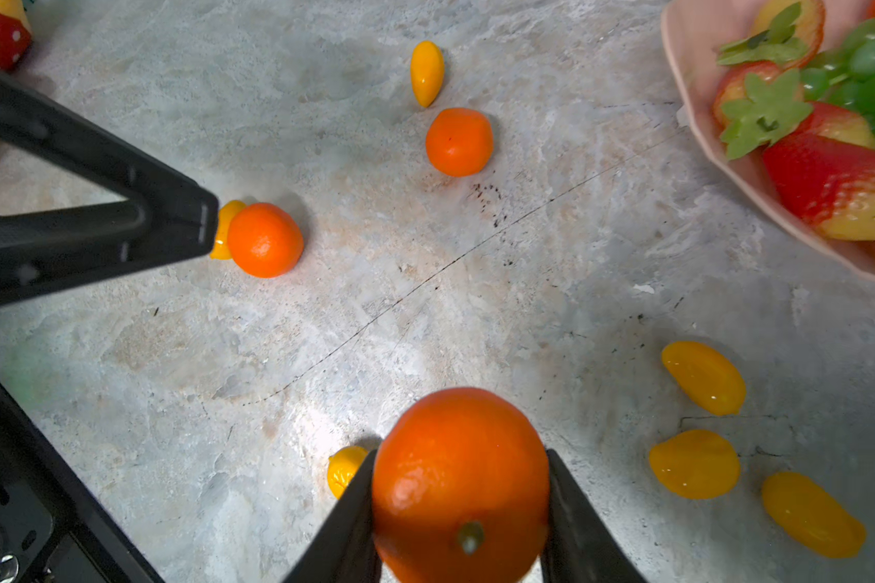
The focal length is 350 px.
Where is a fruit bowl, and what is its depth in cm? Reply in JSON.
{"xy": [709, 15], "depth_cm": 21.1}
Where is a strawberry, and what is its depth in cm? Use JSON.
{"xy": [853, 191], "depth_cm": 14.4}
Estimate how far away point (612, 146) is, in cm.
22.7
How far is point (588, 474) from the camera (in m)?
0.19
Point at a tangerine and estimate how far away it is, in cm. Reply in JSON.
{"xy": [461, 463], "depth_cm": 7.6}
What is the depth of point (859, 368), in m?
0.18
